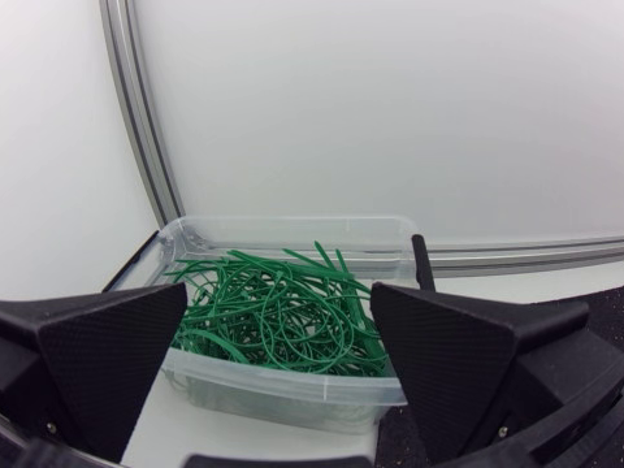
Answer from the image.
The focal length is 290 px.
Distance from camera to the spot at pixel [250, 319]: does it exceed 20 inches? No.
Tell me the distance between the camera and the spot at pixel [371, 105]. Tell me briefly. I'd say 15 inches.
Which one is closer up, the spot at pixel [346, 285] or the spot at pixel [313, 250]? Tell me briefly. The spot at pixel [346, 285] sits closer.
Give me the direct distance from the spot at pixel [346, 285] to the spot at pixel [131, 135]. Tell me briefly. ~15 inches
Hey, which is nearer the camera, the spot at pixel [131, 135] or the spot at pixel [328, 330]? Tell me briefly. That would be the spot at pixel [328, 330].
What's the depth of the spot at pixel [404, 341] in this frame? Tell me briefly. Close to 3 inches.
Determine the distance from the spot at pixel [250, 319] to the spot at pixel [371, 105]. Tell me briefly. Around 12 inches.
